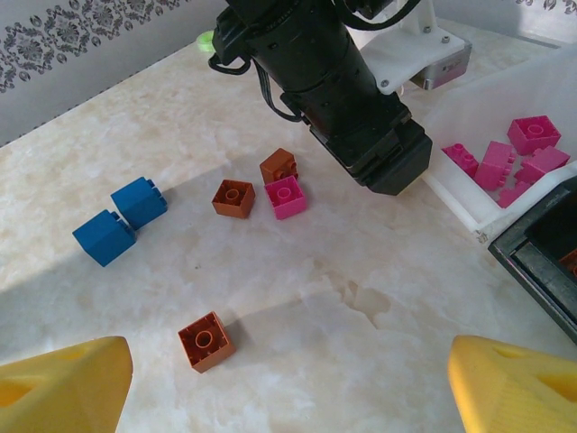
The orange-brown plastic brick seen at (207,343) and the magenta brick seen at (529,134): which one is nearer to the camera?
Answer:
The orange-brown plastic brick is the nearer one.
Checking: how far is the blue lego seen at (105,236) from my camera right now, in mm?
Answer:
About 329 mm.
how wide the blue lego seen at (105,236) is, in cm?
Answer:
It measures about 4.3 cm.
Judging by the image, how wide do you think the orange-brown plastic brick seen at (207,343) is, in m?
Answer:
0.032 m wide.
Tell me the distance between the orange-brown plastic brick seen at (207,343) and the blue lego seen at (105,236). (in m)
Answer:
I get 0.145 m.
